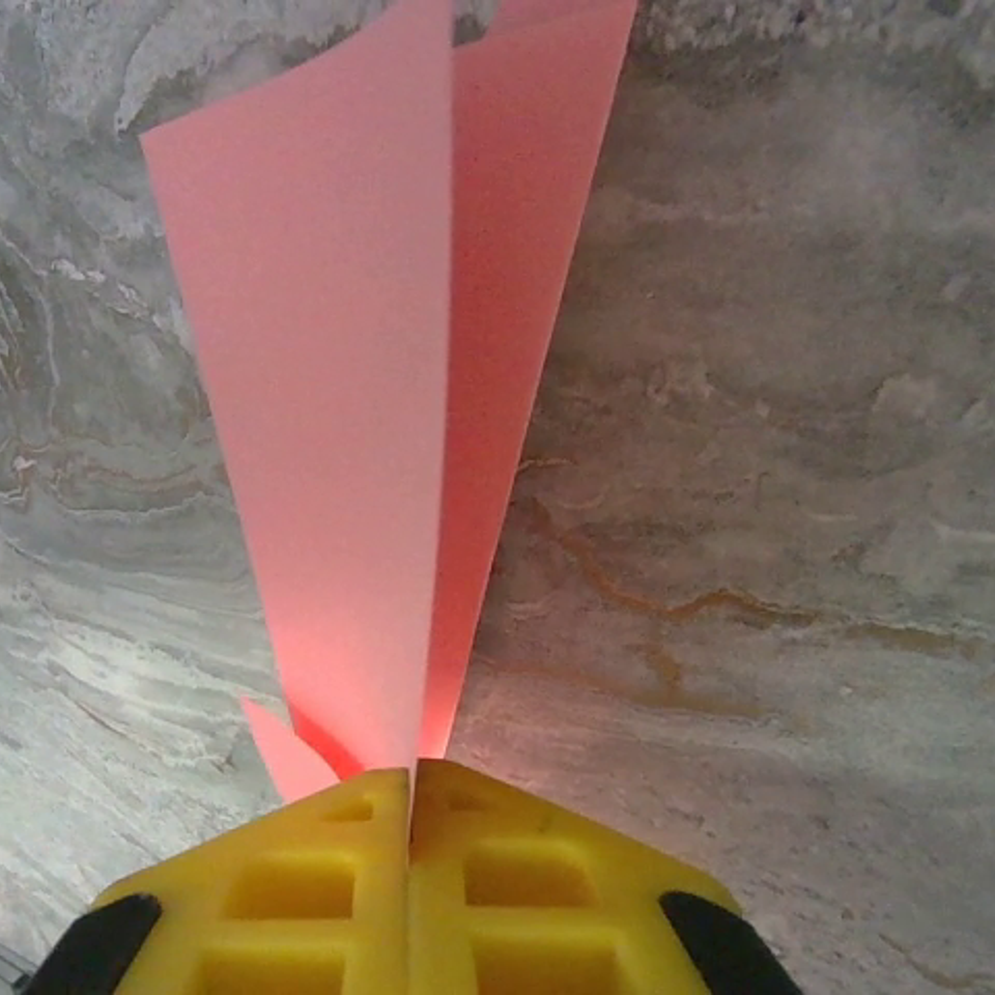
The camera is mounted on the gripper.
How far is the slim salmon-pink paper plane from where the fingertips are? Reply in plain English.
About 74 mm.
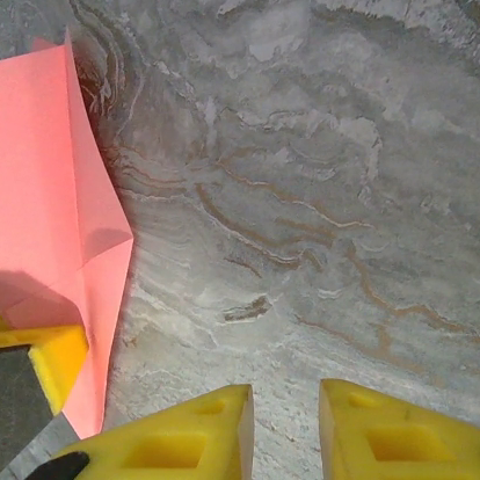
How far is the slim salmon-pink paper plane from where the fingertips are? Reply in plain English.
About 167 mm.
